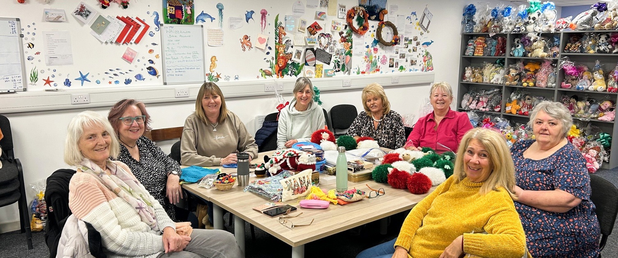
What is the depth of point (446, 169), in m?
2.641
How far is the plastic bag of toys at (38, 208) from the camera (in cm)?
341.6
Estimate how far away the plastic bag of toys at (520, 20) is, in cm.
567.6
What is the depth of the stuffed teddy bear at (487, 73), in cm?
618.8
